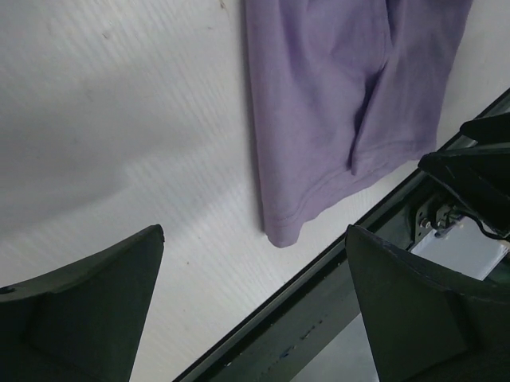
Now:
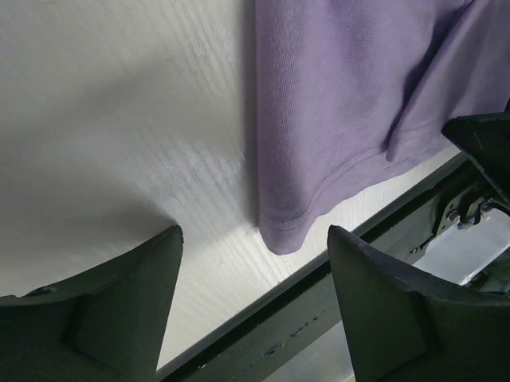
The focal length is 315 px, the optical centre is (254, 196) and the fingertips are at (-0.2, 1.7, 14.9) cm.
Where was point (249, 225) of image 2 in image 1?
[256, 229]
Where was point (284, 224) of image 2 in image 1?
[283, 221]
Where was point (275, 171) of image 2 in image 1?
[272, 183]
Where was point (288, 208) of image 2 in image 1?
[284, 208]
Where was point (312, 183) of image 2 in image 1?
[299, 192]
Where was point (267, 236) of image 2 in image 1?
[271, 234]
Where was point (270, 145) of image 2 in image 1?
[267, 165]
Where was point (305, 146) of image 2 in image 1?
[291, 165]
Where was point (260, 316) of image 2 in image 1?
[273, 316]
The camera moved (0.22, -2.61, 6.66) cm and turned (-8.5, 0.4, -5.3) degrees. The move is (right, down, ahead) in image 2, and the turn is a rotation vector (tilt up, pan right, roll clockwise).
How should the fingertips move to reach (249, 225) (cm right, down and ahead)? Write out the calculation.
Same point in image 1: (256, 229)
Lens distortion: small
Corrected for the turn = (256, 229) rotated by (8.5, -0.4, 5.3) degrees = (253, 182)
Disparity in y = 182 − 225 = -43 px
Pixels from centre = 182 − 196 = -14 px
Depth = (focal length × move down − pixels from centre × move ahead) / disparity = (315 × (-2.61) − (-14) × 6.66) / (-43) = (-822.15 − (-93.24)) / (-43) = -728.91 / (-43) = 17.0 cm
Right of the camera = (x − centre x) × depth / focal length = (249 − 254) × 17.0 / 315 = -0.3 cm
Down from the camera = (y − centre y) × depth / focal length = (225 − 196) × 17.0 / 315 = 1.6 cm
Offset = (right, down, depth) − fingertips = (-0.3, 1.6, 17.0) − (-0.2, 1.7, 14.9) = (-0.1, -0.1, 2.1) cm
Between the fingers? maybe
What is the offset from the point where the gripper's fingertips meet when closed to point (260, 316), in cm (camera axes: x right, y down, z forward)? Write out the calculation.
Same point in image 1: (273, 316)
Lens distortion: small
Corrected for the turn = (273, 316) rotated by (8.5, -0.4, 5.3) degrees = (261, 266)
Disparity in y = 266 − 316 = -50 px
Pixels from centre = 266 − 196 = 70 px
Depth = (focal length × move down − pixels from centre × move ahead) / disparity = (315 × (-2.61) − 70 × 6.66) / (-50) = (-822.15 − 466.2) / (-50) = -1288.35 / (-50) = 25.8 cm
Right of the camera = (x − centre x) × depth / focal length = (260 − 254) × 25.8 / 315 = 0.5 cm
Down from the camera = (y − centre y) × depth / focal length = (316 − 196) × 25.8 / 315 = 9.8 cm
Offset = (right, down, depth) − fingertips = (0.5, 9.8, 25.8) − (-0.2, 1.7, 14.9) = (0.7, 8.1, 10.9) cm
Between the fingers? no
